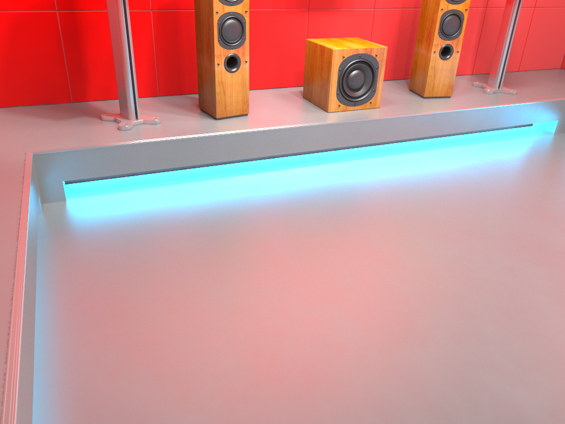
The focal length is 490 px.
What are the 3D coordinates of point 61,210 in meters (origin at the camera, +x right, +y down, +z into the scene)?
(-1.01, -0.01, 2.23)

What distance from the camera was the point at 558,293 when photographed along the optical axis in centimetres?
180

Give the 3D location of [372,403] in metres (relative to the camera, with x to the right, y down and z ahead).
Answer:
(0.24, 0.52, 1.33)

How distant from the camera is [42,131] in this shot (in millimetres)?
2422

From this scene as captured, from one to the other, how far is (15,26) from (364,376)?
250 centimetres

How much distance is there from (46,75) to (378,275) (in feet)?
7.09

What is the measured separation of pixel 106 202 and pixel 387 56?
7.56 feet

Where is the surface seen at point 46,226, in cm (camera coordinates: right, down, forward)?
(-101, 6, 210)

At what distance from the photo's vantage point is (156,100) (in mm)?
2969

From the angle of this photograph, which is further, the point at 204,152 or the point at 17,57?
the point at 17,57

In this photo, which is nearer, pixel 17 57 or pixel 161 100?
pixel 17 57

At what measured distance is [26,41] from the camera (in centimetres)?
264

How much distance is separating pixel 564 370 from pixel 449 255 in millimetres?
638

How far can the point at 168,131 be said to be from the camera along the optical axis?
2.48 meters

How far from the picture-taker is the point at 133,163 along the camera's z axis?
7.75 feet

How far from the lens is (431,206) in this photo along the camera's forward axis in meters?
2.40

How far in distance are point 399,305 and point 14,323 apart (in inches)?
46.5

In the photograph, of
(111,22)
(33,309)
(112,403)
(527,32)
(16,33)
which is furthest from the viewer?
(527,32)

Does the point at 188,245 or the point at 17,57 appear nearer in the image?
the point at 188,245

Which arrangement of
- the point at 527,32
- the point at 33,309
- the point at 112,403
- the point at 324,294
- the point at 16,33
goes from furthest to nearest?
the point at 527,32 > the point at 16,33 > the point at 324,294 > the point at 33,309 > the point at 112,403

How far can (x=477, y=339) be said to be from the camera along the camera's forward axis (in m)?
1.57

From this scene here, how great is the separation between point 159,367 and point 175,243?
0.68 m

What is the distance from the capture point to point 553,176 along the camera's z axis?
2778 mm
